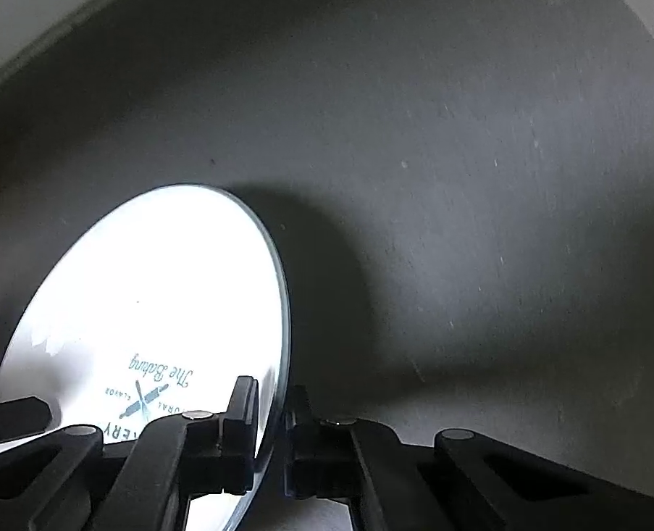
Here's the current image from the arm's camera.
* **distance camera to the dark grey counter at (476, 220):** 20 cm
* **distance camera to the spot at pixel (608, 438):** 16 cm
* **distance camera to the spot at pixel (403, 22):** 25 cm
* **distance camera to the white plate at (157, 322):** 20 cm
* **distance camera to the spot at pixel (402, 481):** 8 cm
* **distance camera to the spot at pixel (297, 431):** 10 cm
